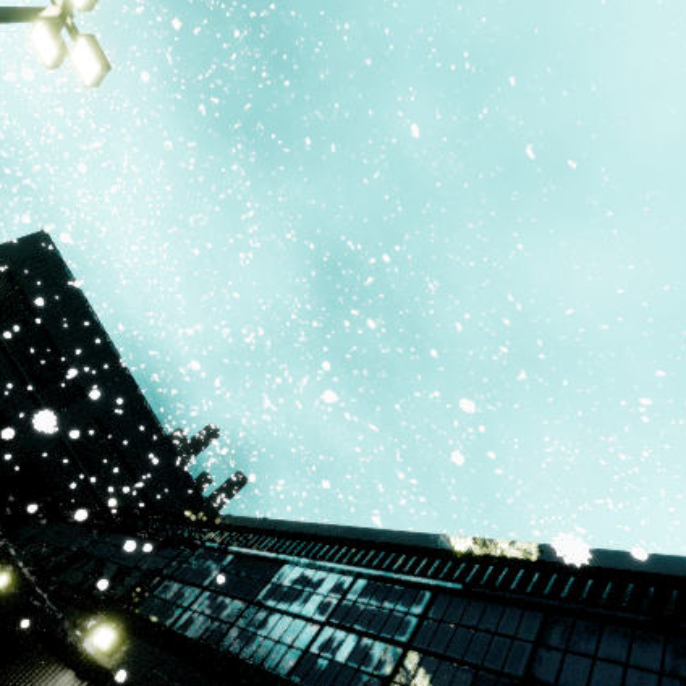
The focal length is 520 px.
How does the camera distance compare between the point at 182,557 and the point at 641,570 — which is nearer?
the point at 641,570

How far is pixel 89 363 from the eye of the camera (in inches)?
981

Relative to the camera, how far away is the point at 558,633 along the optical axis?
474 cm

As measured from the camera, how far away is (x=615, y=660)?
431 centimetres

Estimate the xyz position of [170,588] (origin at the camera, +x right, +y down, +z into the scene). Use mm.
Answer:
(-2781, 3901, 8545)

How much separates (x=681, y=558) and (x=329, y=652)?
3.55 metres

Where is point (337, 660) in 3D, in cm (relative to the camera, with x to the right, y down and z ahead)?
(-7, 327, 562)

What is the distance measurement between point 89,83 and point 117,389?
19.0 m

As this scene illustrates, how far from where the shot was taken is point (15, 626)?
958cm

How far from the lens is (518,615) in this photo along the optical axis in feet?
16.7

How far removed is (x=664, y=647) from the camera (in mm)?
4231

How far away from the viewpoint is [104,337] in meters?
25.6

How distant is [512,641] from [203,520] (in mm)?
6284

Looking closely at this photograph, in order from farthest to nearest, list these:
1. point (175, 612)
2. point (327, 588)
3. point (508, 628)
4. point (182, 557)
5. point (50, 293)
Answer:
point (50, 293)
point (182, 557)
point (175, 612)
point (327, 588)
point (508, 628)

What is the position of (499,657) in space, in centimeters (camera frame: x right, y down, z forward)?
(136, 275, 480)

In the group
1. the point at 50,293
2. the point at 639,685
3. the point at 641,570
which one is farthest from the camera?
the point at 50,293

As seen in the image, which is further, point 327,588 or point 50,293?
point 50,293

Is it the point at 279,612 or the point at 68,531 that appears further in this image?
the point at 68,531

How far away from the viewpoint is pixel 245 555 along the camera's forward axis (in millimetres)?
8378

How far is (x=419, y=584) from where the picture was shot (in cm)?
598

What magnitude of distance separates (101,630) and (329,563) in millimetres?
3615

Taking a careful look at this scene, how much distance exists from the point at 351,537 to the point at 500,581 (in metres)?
2.18

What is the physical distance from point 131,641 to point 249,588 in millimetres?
1764
